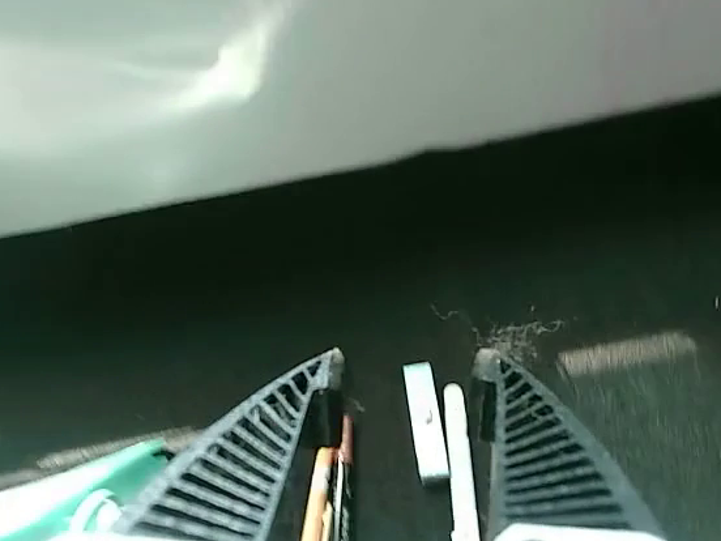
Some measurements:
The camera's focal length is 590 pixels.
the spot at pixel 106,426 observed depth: 15.0 inches.
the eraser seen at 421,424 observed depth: 13.6 inches.
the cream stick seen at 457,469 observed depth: 12.8 inches.
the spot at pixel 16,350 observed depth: 17.0 inches.
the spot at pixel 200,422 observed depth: 14.6 inches.
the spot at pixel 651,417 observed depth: 12.9 inches.
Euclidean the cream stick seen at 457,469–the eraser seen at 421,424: 1.3 inches.
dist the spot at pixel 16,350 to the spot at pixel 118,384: 3.6 inches.
